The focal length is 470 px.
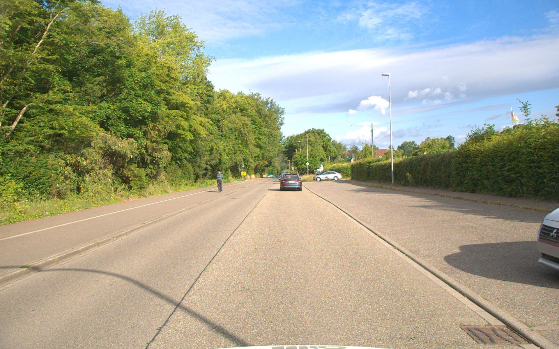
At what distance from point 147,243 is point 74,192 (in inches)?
591

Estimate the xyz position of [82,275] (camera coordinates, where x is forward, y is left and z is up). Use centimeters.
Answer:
(757, 325, -159)

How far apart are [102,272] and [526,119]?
58.6ft

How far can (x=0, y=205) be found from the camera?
614 inches

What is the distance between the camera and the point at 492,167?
20.2 metres

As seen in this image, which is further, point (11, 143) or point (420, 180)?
point (420, 180)

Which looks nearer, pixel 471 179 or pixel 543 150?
pixel 543 150

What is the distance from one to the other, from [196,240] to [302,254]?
322cm

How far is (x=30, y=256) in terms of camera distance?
29.3 ft

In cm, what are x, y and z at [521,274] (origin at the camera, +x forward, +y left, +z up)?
(677, -342, -141)

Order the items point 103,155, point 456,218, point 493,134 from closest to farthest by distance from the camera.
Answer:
point 456,218 → point 493,134 → point 103,155

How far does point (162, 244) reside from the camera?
34.0 feet

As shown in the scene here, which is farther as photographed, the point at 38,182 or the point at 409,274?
the point at 38,182

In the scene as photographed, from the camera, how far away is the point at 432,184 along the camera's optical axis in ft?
97.9

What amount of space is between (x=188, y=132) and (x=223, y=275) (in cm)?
3567

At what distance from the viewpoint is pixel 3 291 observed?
6615 millimetres

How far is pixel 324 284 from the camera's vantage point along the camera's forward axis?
6.38 m

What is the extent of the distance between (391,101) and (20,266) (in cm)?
3187

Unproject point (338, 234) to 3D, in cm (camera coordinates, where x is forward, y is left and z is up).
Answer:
(1170, -136, -149)

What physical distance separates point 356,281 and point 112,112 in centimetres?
2630

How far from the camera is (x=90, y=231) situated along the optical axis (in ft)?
42.3

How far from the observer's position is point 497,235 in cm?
1036

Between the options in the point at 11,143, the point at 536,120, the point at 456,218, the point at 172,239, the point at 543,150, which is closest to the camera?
the point at 172,239
